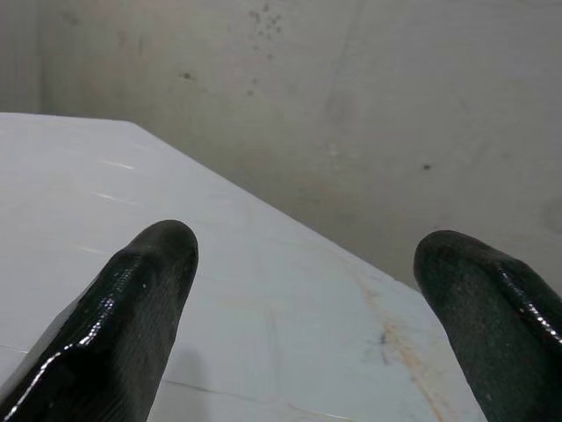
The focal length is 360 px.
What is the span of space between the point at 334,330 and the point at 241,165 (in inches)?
22.55

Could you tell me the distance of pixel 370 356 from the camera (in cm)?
26.5

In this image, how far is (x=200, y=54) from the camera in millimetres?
808

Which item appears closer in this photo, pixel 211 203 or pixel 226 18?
pixel 211 203

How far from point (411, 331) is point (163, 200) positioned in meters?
0.309

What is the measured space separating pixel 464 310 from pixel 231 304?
0.738 feet

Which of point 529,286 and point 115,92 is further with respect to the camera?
point 115,92

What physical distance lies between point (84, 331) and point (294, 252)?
0.339 meters

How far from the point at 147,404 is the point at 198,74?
84.3cm

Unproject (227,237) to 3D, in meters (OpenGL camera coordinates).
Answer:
(-0.065, -0.029, -0.388)

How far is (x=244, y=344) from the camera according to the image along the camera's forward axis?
0.805 feet

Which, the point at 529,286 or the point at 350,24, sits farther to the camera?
the point at 350,24

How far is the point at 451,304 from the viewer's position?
0.085m

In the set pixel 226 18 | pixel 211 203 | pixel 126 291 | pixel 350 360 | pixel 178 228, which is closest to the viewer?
pixel 126 291

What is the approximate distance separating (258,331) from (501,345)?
0.692 feet

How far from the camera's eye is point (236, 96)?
78.6cm

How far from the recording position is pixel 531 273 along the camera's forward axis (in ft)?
0.236

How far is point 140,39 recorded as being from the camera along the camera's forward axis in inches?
34.90

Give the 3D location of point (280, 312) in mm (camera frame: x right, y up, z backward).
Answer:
(-6, -82, -289)

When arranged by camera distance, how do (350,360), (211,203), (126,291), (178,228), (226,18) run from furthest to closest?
(226,18), (211,203), (350,360), (178,228), (126,291)

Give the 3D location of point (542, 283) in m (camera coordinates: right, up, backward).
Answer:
(0.050, -0.014, -0.070)

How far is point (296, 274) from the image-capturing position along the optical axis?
0.352 meters

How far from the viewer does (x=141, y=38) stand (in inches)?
34.81
